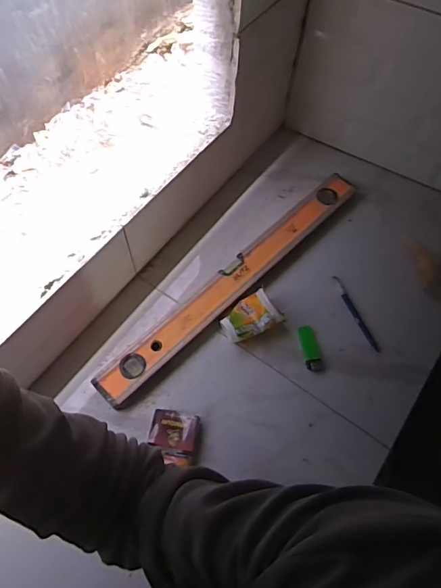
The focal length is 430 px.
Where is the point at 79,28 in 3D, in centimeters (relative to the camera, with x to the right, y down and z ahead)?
(-63.1, -118.7, 193.0)

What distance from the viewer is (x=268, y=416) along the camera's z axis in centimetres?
67.3

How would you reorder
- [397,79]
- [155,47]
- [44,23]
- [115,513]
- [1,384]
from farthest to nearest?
[155,47]
[44,23]
[397,79]
[115,513]
[1,384]

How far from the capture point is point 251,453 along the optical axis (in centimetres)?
64.9

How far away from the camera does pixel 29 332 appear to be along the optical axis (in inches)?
22.72

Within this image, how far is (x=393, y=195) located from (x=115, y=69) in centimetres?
186.5

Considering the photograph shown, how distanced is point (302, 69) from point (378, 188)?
27.9 centimetres

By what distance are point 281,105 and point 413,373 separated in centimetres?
58.0

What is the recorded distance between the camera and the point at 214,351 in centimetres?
69.6

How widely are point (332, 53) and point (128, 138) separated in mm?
1500

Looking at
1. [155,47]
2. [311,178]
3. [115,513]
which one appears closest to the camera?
[115,513]

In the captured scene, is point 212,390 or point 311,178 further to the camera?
point 311,178

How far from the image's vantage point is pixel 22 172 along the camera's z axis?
78.34 inches

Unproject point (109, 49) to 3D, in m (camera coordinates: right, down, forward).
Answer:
(-0.541, -1.192, 2.097)

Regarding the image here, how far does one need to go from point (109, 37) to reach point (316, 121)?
1.643 m

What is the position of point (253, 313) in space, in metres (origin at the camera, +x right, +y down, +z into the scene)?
(0.054, 0.031, 0.701)

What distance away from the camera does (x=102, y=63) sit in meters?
2.117

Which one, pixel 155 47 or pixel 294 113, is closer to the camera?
pixel 294 113

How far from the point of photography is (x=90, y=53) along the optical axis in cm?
203.5

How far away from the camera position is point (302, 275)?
765 mm

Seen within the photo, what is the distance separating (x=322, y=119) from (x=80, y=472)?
0.798 meters

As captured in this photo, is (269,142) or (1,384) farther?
(269,142)

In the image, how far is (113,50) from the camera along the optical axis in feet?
6.967
